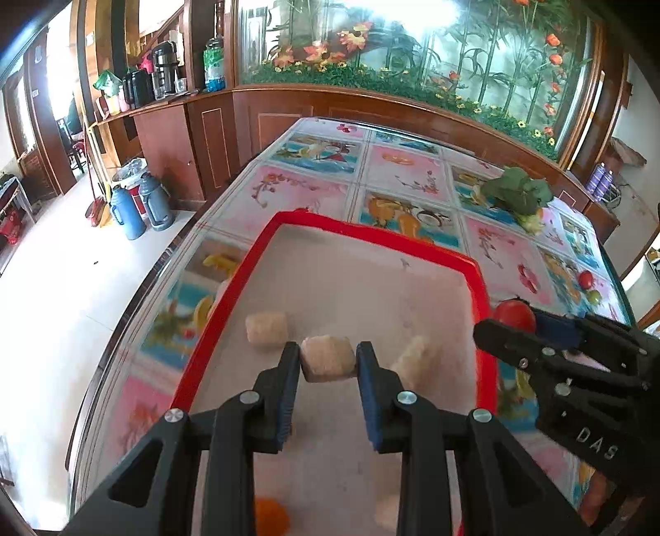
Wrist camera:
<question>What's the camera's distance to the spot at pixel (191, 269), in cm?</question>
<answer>around 20.3 centimeters</answer>
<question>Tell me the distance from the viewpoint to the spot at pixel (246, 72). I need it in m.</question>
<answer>around 0.866 meters</answer>
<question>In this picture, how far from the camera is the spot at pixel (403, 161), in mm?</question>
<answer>around 375 millimeters</answer>
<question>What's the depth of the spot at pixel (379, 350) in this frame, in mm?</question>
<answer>around 182 millimeters</answer>
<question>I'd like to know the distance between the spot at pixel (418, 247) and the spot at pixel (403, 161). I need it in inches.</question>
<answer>around 9.2 inches</answer>
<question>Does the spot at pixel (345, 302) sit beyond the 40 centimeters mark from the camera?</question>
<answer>no</answer>
